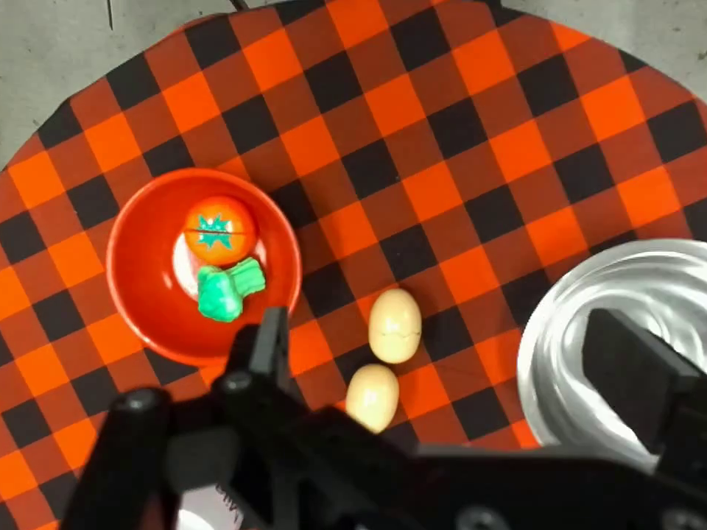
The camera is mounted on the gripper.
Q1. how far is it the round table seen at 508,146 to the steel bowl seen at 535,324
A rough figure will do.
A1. 15 cm.

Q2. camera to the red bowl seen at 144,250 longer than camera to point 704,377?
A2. Yes.

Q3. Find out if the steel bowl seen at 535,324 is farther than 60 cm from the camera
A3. No.

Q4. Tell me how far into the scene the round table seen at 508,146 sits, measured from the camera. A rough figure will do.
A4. 46 cm.

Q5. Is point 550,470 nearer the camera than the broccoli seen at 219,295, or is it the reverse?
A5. Point 550,470.

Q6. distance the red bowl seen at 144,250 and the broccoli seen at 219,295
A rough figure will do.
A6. 9 cm.

